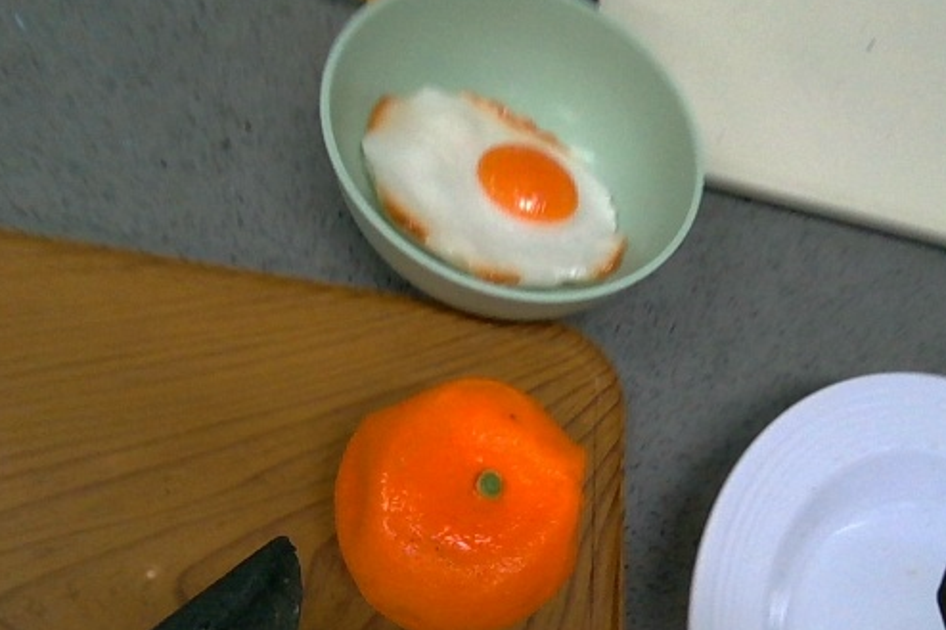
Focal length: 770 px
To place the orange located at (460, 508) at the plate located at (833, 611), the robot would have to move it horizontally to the right in the image.
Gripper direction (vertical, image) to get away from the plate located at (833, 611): up.
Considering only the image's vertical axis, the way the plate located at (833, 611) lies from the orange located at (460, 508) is down.
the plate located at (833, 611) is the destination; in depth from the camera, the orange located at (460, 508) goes farther
